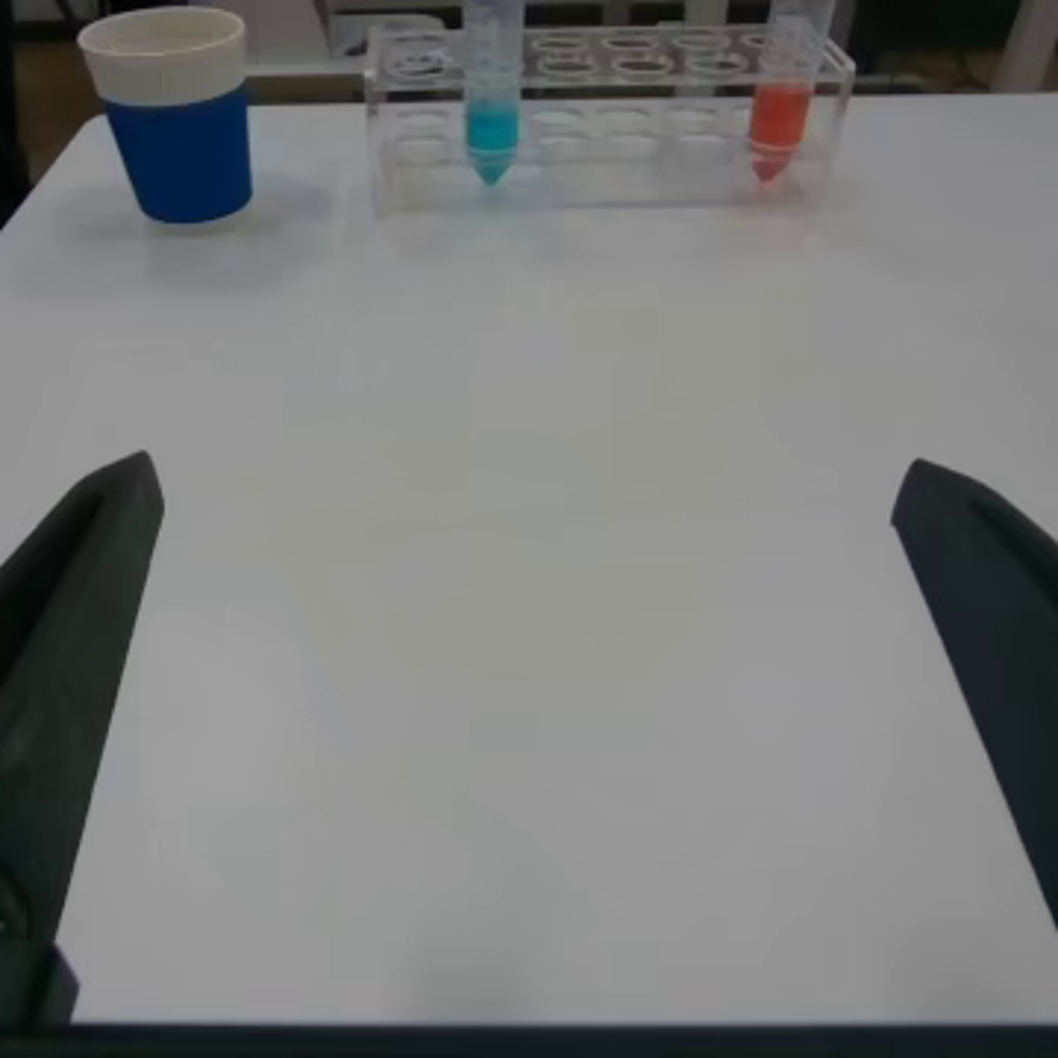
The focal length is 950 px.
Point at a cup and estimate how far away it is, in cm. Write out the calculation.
Position in the image: (166, 57)
Edge pixels: (110, 118), (245, 112)
Span in pixels = √((245 − 110)² + (118 − 112)²) = 135 px
Actual span ≈ 6.3 cm
Distance = focal length × actual span ÷ span in pixels = 950 × 6.3 ÷ 135 = 44.3 cm
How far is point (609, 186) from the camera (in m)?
0.516
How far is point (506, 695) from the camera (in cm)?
27.6
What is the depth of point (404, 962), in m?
0.221
